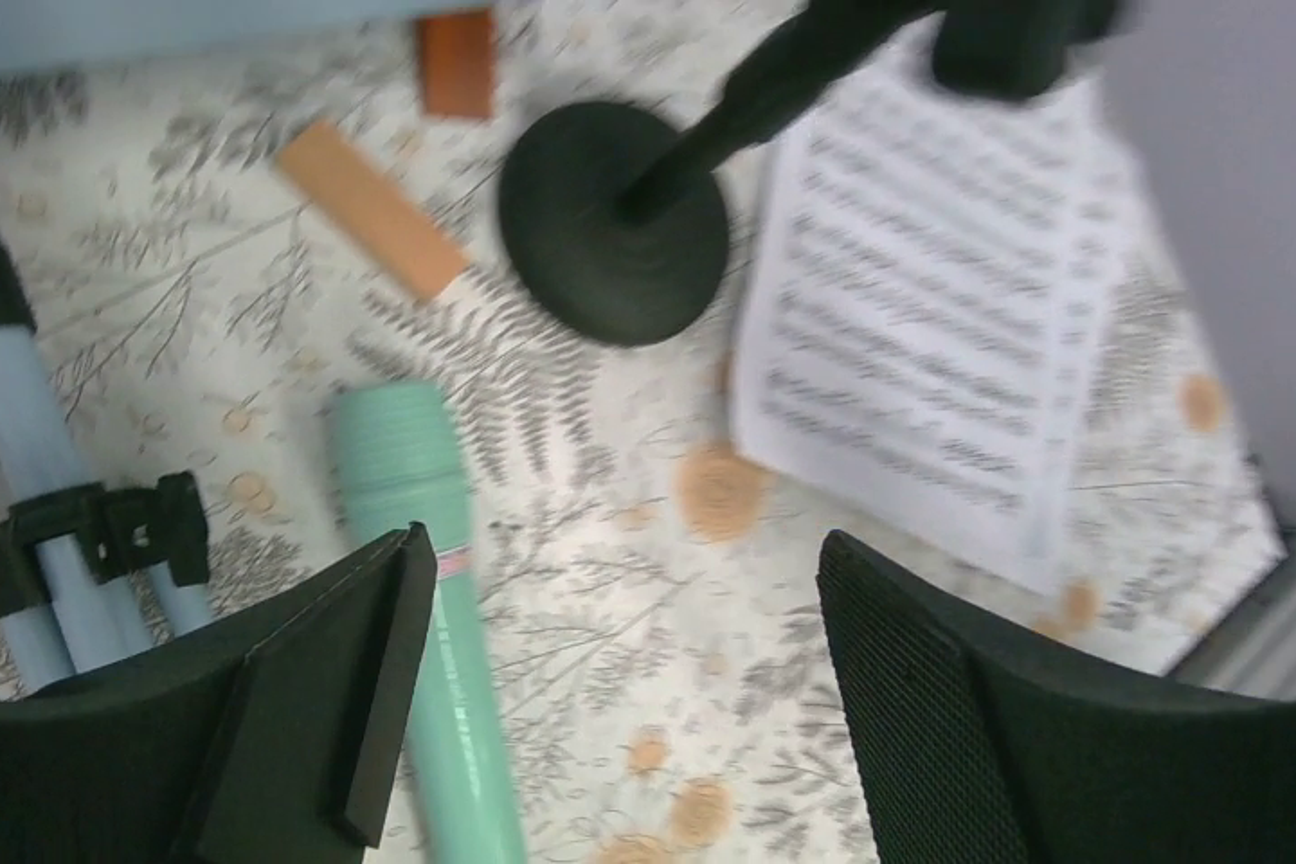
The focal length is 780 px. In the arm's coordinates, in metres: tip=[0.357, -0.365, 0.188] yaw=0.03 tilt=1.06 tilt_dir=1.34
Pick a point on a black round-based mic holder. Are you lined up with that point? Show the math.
Black round-based mic holder: pixel (620, 270)
Spot straight below the gripper: (466, 538)
Error right in the picture ≈ 0.063 m
Error up in the picture ≈ 0.112 m
Picture right, in the arm's axes = (cos(yaw), sin(yaw)) = (cos(0.03), sin(0.03)) = (1.000, 0.030)
Picture up, in the arm's axes = (-sin(yaw), cos(yaw)) = (-0.030, 1.000)
Move = error right · picture right + error up · picture up = 0.063 · (1.000, 0.030) + 0.112 · (-0.030, 1.000) = (0.060, 0.114) m
Goal = tip + move = (0.357, -0.365) + (0.060, 0.114) = (0.417, -0.251) m
Length of the move = √(0.060² + 0.114²) = 0.129 m
Lined up (within 0.02 m)? 0.129 ≥ 0.02, so no
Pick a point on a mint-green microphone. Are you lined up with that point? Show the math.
Mint-green microphone: pixel (396, 454)
Spot straight below the gripper: (466, 538)
Error right in the picture ≈ -0.026 m
Error up in the picture ≈ 0.028 m
Picture right, in the arm's axes = (cos(yaw), sin(yaw)) = (cos(0.03), sin(0.03)) = (1.000, 0.030)
Picture up, in the arm's axes = (-sin(yaw), cos(yaw)) = (-0.030, 1.000)
Move = error right · picture right + error up · picture up = -0.026 · (1.000, 0.030) + 0.028 · (-0.030, 1.000) = (-0.027, 0.027) m
Goal = tip + move = (0.357, -0.365) + (-0.027, 0.027) = (0.330, -0.338) m
Length of the move = √((-0.027)² + 0.027²) = 0.038 m
Lined up (within 0.02 m)? 0.038 ≥ 0.02, so no
